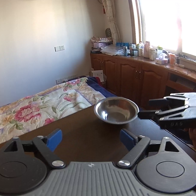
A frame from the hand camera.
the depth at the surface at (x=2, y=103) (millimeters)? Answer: 1440 millimeters from the camera.
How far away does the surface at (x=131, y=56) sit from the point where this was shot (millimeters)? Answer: Maybe 1449 millimeters.
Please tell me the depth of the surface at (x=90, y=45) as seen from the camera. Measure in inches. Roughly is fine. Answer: Its depth is about 78 inches.
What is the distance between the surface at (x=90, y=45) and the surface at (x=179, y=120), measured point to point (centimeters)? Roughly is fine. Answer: 214 centimeters or so.
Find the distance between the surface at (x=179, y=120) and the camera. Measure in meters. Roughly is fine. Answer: That's 0.14 meters.
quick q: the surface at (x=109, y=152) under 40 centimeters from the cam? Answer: Yep
